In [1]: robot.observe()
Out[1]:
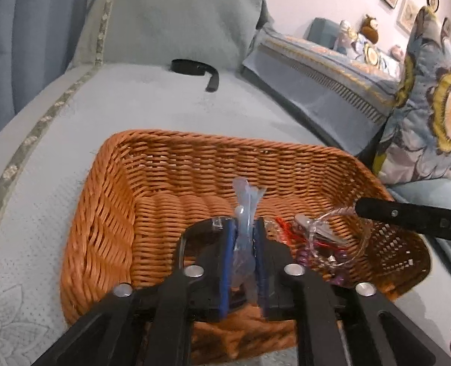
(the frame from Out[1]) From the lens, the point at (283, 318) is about 6.7 cm away.
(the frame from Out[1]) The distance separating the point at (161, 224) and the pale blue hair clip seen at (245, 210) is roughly 9.2 cm.
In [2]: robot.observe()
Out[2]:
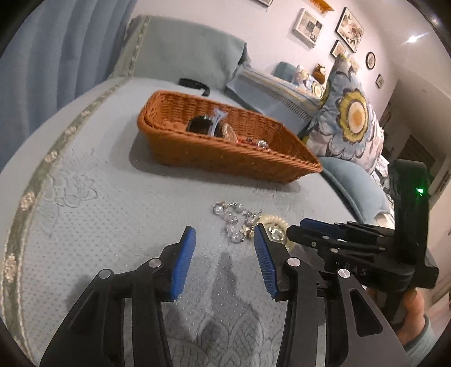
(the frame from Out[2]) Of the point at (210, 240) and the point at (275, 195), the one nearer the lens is the point at (210, 240).
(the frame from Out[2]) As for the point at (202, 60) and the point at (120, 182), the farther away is the point at (202, 60).
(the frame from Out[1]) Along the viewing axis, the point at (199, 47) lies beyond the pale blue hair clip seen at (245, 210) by 70.8 cm.
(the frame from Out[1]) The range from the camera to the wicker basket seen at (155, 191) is 22.6 cm.
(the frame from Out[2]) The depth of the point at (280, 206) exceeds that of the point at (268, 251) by 16.1 cm.
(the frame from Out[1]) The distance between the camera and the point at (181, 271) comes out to 8.4 cm.
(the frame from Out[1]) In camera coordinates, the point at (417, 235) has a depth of 16.4 cm.
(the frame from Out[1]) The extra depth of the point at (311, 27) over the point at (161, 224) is 88.3 cm.
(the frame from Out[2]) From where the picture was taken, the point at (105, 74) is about 66.8 cm away.
